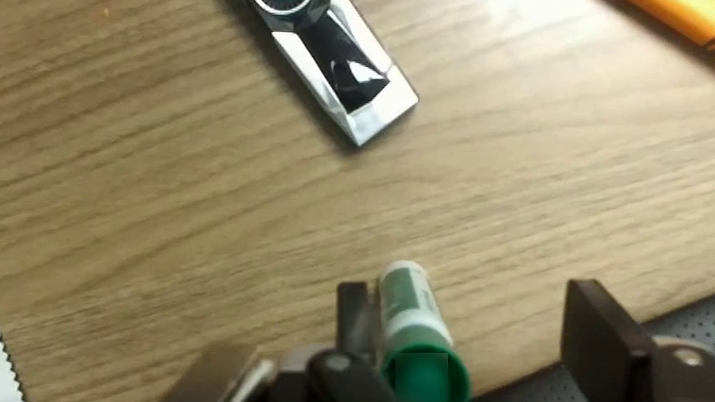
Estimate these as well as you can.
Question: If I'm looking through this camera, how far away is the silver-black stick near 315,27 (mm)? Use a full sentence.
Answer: Along the camera's viewing axis, the silver-black stick near 315,27 is 232 mm out.

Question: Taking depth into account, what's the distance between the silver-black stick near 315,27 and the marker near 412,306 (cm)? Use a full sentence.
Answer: As the crow flies, the silver-black stick near 315,27 to the marker near 412,306 is 10.1 cm.

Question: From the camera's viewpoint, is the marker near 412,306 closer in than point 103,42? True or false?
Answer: True.

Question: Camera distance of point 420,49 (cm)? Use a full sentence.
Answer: Relative to the camera, point 420,49 sits at a depth of 24.8 cm.

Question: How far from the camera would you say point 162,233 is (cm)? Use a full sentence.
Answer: The distance from the camera to point 162,233 is 25.7 cm.

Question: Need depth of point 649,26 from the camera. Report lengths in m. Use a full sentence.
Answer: Point 649,26 has a depth from the camera of 0.242 m.

